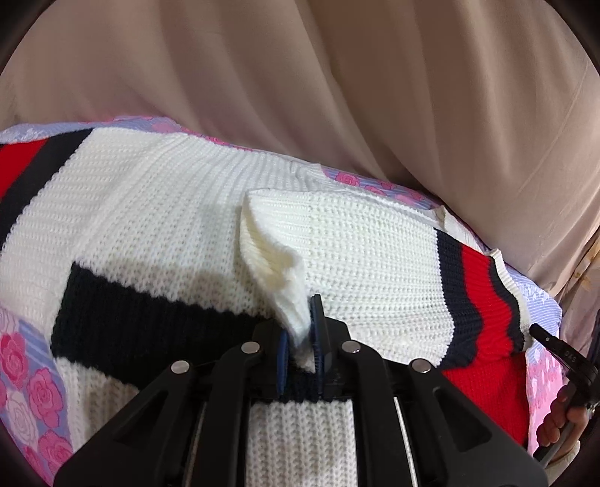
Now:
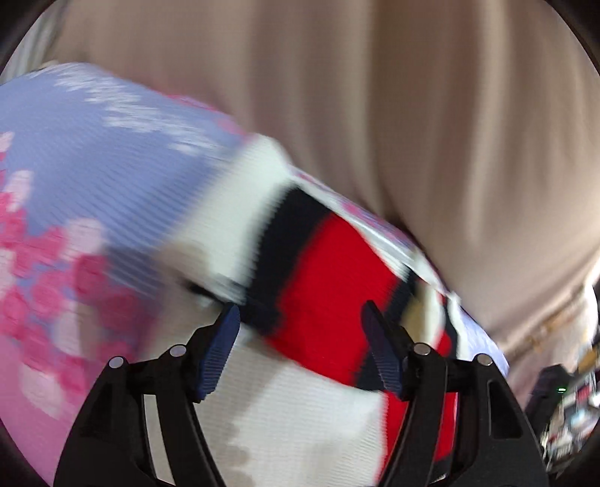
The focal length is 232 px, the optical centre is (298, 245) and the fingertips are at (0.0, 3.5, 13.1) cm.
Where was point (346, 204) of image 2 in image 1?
[340, 176]
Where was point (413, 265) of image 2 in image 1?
[443, 227]
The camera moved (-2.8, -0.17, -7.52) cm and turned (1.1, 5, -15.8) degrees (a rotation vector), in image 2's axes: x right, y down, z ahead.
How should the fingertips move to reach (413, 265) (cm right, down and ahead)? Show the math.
Same point in image 1: (443, 227)
Lens distortion: too large to triangulate
Estimated depth ≈ 33.1 cm
Right of the camera ≈ 18.1 cm
Down from the camera ≈ 3.2 cm
Offset = (right, down, depth) - fingertips = (18.1, 3.2, 33.1) - (0.0, 3.5, 13.1) = (18.1, -0.3, 20.0) cm
Is that point where the fingertips would close? no
